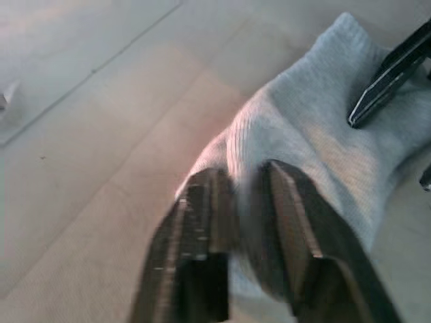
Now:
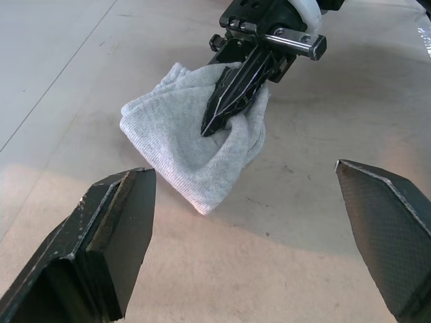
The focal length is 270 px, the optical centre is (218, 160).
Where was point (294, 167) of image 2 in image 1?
out of view
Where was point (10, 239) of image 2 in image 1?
[170, 125]
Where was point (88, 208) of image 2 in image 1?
on the gripper
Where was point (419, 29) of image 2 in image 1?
out of view
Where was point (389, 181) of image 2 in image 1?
on the gripper
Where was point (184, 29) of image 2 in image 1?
out of view
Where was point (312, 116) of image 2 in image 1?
out of view
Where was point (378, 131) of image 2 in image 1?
out of view
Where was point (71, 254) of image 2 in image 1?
on the gripper
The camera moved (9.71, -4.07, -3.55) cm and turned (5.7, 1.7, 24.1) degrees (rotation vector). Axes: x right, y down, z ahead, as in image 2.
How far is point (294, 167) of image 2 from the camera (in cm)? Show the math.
Same point in image 1: out of view, so can't triangulate
Estimated depth ≈ 19.8 cm
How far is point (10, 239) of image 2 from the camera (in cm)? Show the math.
Same point in image 1: (170, 125)
Lens distortion: small
Corrected for the turn = (170, 125) rotated by (-5.7, -1.7, -24.1) degrees = (158, 175)
Parallax in x = 158 - 10 = 148 px
Pixels from centre = 158 - 218 = -60 px
Depth = (focal length * move right - pixels from centre * move ahead) / parallax = (270 * 9.71 - (-60) * (-3.55)) / 148 = (2621.7 - 213) / 148 = 2408.7 / 148 = 16.3 cm
